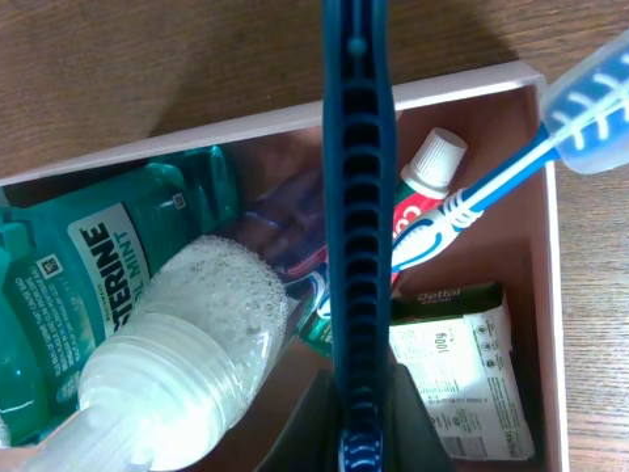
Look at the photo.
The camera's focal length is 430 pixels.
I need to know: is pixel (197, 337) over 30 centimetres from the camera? no
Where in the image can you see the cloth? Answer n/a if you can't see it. n/a
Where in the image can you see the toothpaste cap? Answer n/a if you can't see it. (434, 156)
